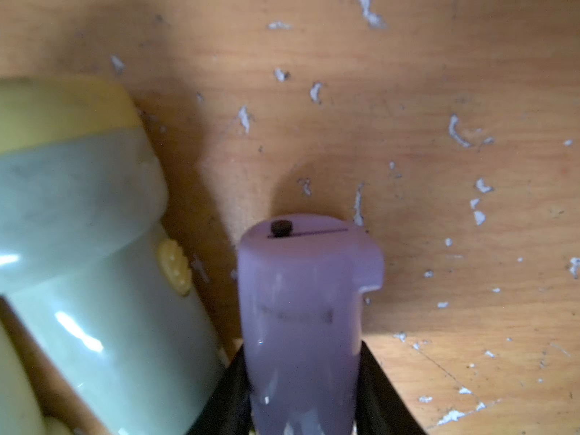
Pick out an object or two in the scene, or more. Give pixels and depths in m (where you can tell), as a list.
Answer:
- lilac flashlight (304,301)
- pale green flashlight (77,270): 0.052 m

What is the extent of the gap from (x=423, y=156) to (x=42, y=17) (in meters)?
0.116

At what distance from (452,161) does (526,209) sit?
0.112ft

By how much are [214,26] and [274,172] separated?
0.133 feet

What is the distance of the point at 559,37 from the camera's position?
2.65 inches

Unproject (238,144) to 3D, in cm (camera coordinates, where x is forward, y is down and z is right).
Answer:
(7.7, -2.2, -1.6)

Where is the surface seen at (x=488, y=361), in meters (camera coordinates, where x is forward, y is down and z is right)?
(0.108, 0.061, 0.090)

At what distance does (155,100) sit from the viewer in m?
0.073

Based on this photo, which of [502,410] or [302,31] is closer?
[302,31]

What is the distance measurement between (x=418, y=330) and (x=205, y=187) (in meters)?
0.101

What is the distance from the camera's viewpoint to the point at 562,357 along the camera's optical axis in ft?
0.351

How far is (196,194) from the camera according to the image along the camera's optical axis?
0.083m

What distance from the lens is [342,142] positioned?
77mm

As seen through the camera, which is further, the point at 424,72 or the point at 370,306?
the point at 370,306

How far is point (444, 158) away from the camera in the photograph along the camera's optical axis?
0.258ft

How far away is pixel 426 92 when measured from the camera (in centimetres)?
7.2

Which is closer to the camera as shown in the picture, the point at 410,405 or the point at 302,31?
the point at 302,31

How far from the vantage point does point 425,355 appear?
107mm
